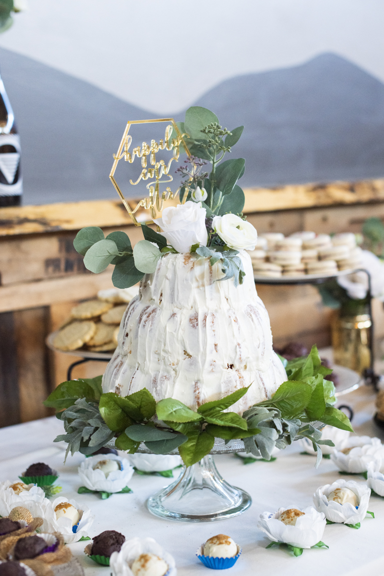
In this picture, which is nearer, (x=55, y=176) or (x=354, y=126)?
(x=55, y=176)

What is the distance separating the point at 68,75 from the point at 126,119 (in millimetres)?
193

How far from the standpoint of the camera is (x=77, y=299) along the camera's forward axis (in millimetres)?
1506

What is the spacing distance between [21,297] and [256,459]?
694 millimetres

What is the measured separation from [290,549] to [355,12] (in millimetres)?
1956

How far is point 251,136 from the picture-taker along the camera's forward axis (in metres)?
1.84

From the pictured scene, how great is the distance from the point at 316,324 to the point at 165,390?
1373 millimetres

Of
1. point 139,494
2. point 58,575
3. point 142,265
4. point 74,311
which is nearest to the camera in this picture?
point 58,575

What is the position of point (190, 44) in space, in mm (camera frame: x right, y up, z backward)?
(-6, 705, -1677)

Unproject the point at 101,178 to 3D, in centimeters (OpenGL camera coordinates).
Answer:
(-24, 29, -151)

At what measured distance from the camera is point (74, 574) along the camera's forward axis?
620 millimetres

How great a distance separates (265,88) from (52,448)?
4.27 feet

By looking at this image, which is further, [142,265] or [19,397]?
[19,397]

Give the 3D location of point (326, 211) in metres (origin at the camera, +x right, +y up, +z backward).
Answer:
(0.47, 0.27, -2.01)

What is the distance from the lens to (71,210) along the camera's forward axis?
1.40 meters

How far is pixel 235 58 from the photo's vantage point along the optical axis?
5.85 ft

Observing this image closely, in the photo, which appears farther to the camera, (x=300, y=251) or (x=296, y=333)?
(x=296, y=333)

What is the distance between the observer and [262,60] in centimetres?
185

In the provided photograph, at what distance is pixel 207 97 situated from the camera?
1.72m

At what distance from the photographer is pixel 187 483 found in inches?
34.6

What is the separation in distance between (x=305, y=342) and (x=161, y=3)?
116 cm

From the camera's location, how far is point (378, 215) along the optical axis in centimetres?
220

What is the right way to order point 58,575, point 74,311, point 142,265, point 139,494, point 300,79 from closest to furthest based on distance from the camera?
1. point 58,575
2. point 142,265
3. point 139,494
4. point 74,311
5. point 300,79
